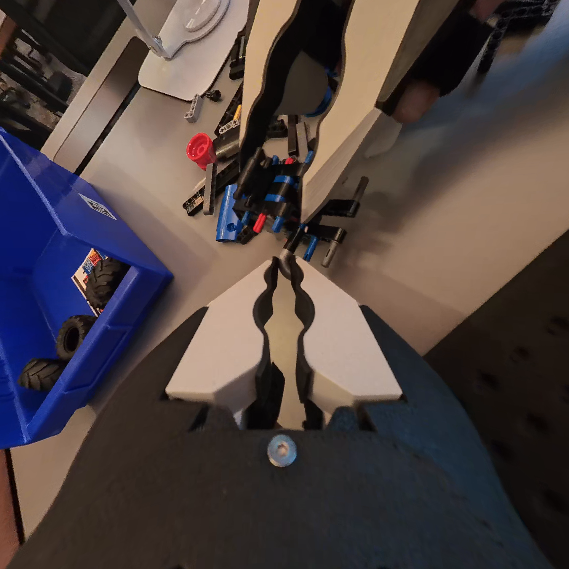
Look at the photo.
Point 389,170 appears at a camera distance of 0.185 m.
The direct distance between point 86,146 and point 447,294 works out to 0.537 m.
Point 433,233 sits 0.165 m from the camera.
